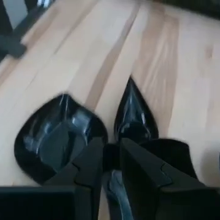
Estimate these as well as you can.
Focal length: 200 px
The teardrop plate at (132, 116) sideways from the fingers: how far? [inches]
right 1.4 inches
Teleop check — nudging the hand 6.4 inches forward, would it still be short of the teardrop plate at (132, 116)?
no
